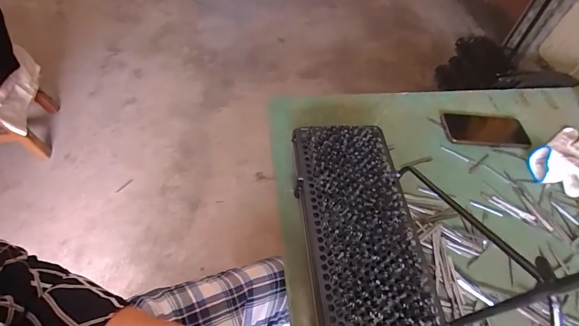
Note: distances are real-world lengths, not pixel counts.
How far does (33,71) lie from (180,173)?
2.259 ft

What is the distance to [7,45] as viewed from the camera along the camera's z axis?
3.974 feet

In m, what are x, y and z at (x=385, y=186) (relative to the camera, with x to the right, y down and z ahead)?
(0.135, 0.033, 0.463)

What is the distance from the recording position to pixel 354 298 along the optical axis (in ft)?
1.236

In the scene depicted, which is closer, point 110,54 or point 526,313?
point 526,313

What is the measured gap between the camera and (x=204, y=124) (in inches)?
58.48

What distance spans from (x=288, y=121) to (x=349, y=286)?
331mm

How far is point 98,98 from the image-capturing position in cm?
146.5

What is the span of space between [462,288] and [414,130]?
0.314 meters

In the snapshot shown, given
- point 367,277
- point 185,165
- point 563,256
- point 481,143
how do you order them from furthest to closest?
point 185,165
point 481,143
point 563,256
point 367,277

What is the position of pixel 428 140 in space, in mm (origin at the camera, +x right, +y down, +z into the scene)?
(272, -45, 644)

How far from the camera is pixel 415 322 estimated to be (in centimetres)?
36.1

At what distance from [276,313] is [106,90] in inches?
52.78

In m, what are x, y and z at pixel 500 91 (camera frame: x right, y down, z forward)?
(0.476, -0.161, 0.739)

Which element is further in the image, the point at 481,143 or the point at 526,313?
the point at 481,143

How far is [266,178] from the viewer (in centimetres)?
128.1

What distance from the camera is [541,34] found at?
1.266 m

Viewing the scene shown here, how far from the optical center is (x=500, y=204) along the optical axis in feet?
1.838

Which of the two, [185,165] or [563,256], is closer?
[563,256]

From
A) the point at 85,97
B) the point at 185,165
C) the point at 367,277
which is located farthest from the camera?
the point at 85,97

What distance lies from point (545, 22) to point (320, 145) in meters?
1.271

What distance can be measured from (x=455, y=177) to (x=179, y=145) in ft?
3.742

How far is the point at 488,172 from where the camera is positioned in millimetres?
600
